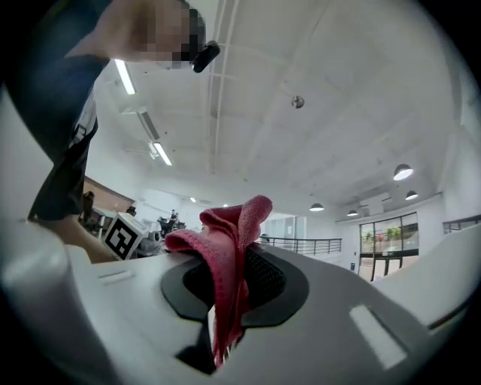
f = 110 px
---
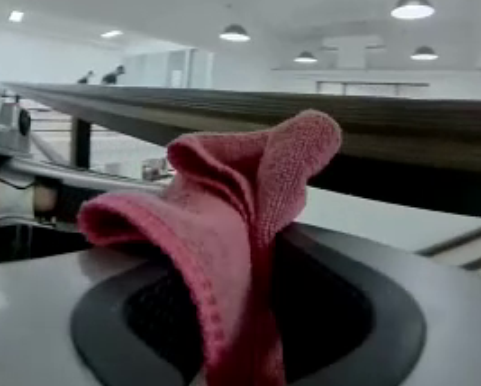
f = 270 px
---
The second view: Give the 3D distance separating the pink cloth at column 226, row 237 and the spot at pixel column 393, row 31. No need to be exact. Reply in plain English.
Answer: It's about 21 feet.
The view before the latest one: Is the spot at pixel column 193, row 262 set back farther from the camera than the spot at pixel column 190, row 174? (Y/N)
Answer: N
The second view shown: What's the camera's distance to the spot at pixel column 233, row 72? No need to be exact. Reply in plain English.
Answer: It's about 20 feet away.
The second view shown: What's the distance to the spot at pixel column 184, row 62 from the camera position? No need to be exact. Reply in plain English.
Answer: 20 feet or so.
